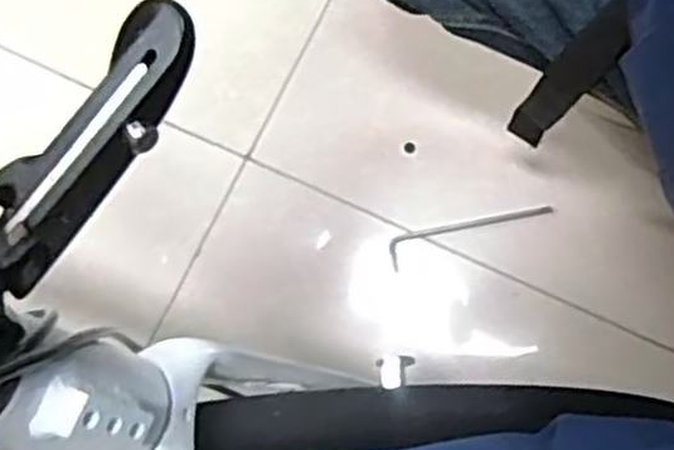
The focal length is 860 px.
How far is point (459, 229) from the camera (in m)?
0.890
